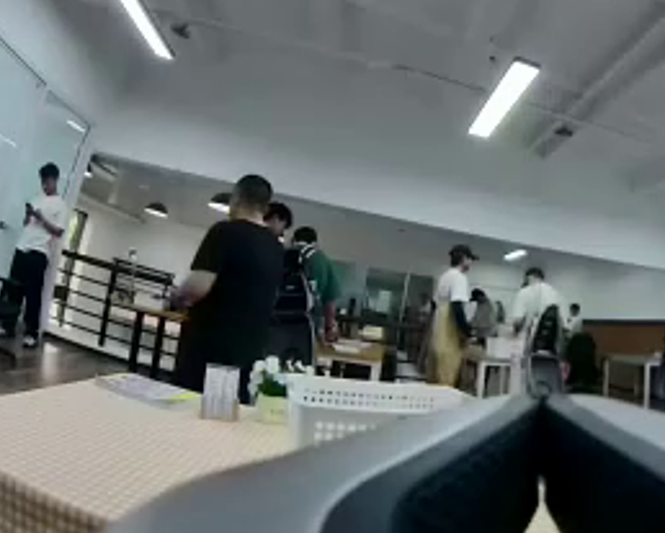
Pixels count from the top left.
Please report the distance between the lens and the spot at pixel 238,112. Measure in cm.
Approximately 435.3 cm.
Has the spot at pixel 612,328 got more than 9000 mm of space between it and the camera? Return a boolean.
False
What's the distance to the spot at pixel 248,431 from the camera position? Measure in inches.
Approximately 39.7 in.
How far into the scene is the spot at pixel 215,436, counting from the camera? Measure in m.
Approximately 0.938 m.
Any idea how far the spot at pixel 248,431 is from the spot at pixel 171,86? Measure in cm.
Approximately 447.9 cm.
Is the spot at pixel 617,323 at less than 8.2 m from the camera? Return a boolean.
True
